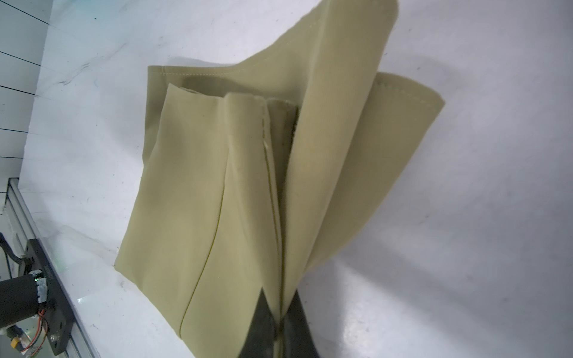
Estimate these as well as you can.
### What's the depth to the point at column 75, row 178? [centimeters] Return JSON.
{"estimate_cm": 30.2}

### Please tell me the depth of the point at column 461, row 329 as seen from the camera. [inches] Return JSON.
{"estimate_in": 4.0}

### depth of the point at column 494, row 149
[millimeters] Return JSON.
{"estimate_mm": 99}

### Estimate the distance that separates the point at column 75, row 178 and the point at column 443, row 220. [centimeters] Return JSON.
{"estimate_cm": 44.3}

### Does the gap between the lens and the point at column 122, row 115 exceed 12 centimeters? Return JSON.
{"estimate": true}

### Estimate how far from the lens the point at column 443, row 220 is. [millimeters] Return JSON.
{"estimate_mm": 107}

